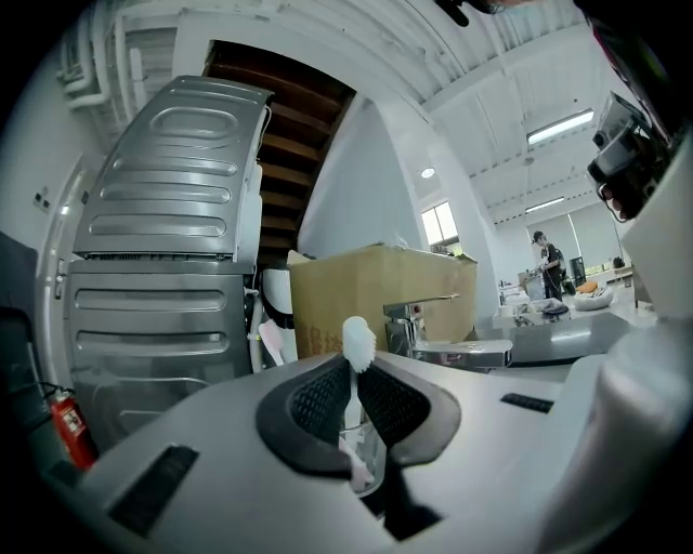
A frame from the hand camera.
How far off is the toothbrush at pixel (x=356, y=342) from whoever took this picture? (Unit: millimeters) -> It's 92 mm away.
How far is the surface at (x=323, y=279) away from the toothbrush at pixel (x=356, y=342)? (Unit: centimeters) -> About 33.2 cm, straight-line.
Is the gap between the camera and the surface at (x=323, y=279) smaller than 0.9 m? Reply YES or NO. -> YES
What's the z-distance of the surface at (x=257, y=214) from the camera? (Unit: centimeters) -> It's 47.4 cm away.
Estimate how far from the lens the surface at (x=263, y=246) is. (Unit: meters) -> About 1.909 m from the camera.
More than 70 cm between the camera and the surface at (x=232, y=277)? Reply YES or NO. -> NO
